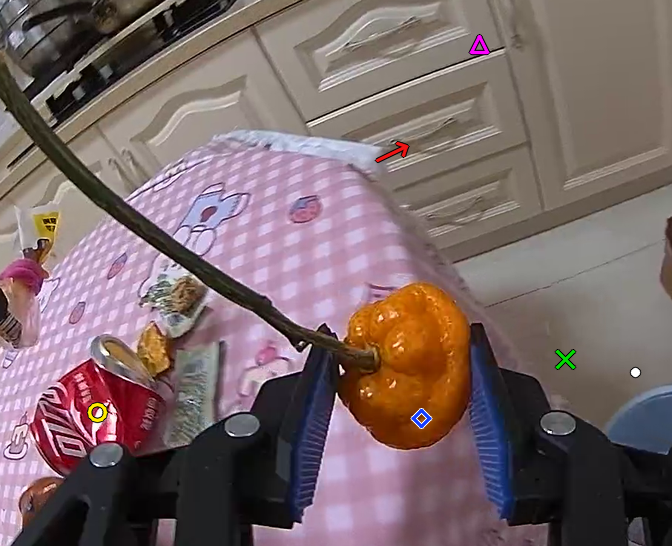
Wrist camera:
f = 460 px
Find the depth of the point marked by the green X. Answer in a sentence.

The point marked by the green X sits 87.4 centimetres from the camera.

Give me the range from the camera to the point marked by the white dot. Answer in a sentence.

The point marked by the white dot is at a depth of 77.2 centimetres.

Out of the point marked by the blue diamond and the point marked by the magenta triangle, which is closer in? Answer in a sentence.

Between the point marked by the blue diamond and the point marked by the magenta triangle, the one closer to the camera is the point marked by the blue diamond.

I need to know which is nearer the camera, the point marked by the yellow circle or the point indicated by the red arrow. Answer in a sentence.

Between the point indicated by the red arrow and the point marked by the yellow circle, the nearer to the camera turns out to be the point marked by the yellow circle.

